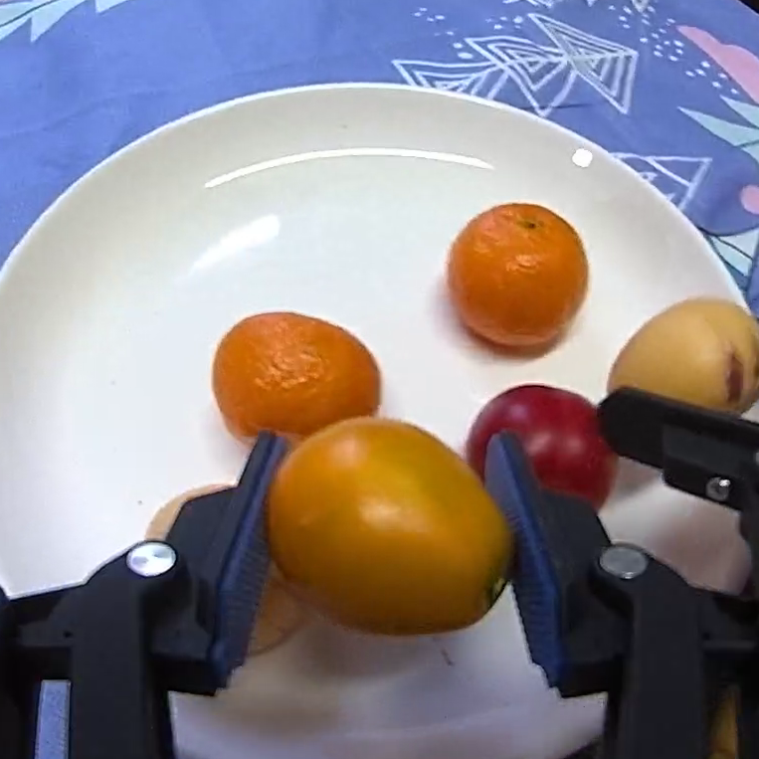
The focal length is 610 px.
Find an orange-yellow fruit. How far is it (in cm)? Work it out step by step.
Position in the image: (287, 372)
Edge pixels: (212, 375), (379, 375)
Size in pixels = 379 - 212 = 167 px
True size ≈ 4.4 cm
Depth = focal length * true size / size in pixels = 610 * 4.4 / 167 = 16.1 cm
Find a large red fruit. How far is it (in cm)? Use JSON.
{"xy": [553, 422], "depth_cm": 14.4}
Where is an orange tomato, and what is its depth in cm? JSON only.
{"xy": [387, 534], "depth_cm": 8.7}
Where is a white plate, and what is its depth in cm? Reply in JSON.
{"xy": [326, 202], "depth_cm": 24.3}
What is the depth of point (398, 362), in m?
0.200
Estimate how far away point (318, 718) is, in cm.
12.0
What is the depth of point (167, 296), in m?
0.211
